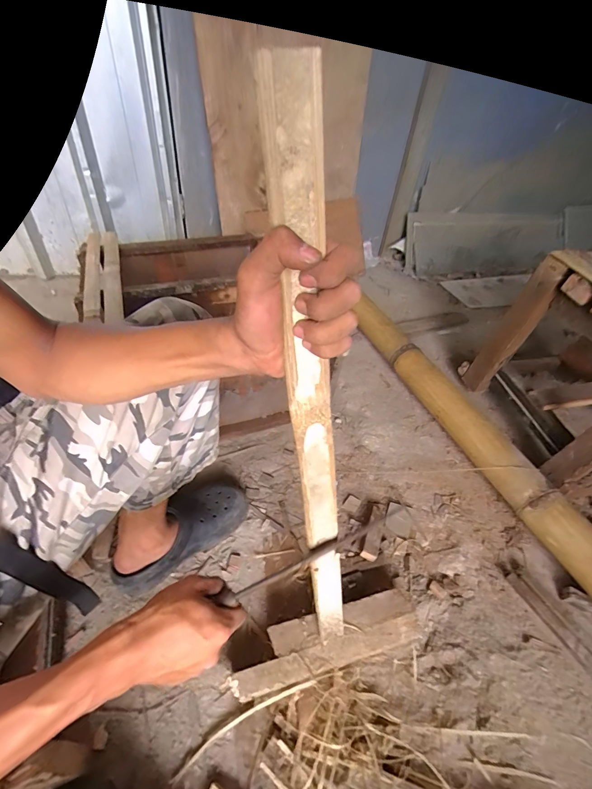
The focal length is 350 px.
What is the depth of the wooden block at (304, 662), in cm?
58.4
